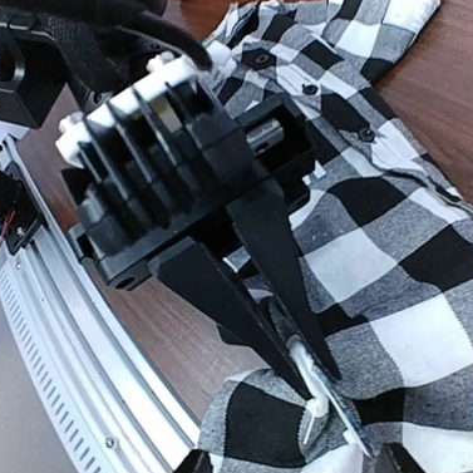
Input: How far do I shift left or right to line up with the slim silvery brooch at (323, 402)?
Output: right 0.011 m
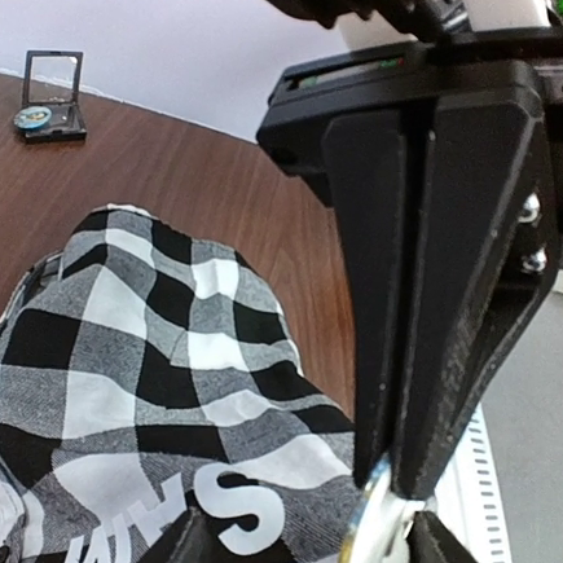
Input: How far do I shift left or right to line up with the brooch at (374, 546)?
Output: right 0.013 m
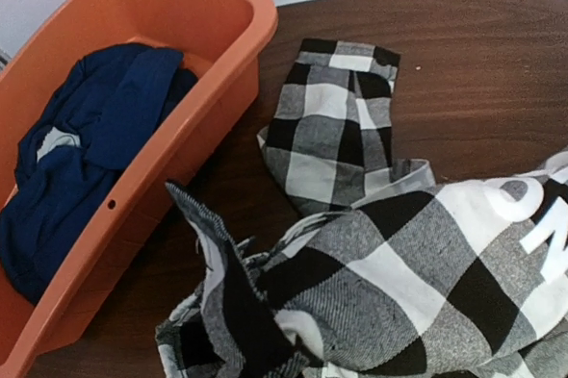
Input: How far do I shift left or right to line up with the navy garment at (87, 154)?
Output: left 0.167 m
